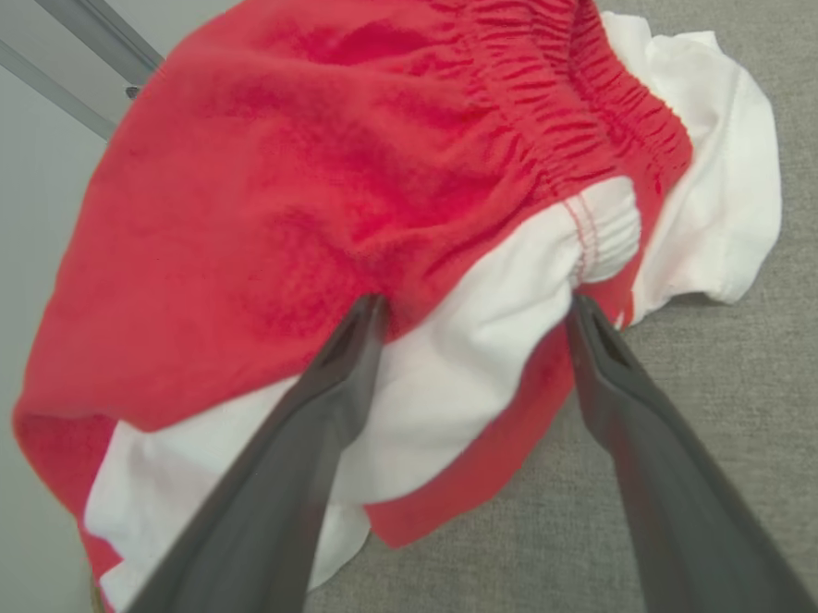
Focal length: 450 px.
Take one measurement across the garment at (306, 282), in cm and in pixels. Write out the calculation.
True size ≈ 22.9 cm
Edges: (20, 447), (718, 47)
Apparent size = √((718 - 20)² + (447 - 47)²) = 804 px
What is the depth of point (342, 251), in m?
0.100
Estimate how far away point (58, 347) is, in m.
0.101
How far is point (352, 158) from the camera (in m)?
0.098
